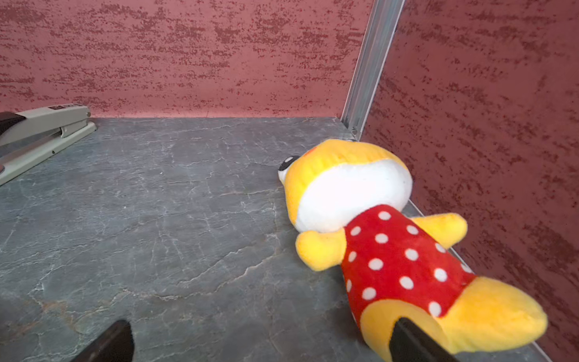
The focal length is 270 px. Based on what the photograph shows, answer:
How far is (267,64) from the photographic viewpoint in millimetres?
447

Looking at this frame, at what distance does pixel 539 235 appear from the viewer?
281mm

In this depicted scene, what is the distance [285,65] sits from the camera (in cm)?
45.7

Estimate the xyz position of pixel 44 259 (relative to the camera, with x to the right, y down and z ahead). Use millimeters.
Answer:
(-207, 61, 199)

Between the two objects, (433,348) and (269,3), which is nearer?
(433,348)

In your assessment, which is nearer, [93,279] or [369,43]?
[93,279]

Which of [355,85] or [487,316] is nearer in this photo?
[487,316]

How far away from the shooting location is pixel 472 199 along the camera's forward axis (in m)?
0.340

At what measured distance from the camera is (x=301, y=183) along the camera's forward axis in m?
0.238

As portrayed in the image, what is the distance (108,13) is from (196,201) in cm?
28.2

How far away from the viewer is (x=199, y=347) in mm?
176

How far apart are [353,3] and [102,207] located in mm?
447

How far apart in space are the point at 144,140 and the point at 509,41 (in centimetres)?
43.3

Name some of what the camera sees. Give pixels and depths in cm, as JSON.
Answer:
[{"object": "plush toy", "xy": [376, 241], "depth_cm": 19.8}]

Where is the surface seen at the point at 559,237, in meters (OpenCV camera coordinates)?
(0.236, 0.047, 0.266)

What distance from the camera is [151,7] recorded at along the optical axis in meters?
0.353

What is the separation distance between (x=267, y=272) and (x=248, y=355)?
65 mm

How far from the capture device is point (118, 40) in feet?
1.186
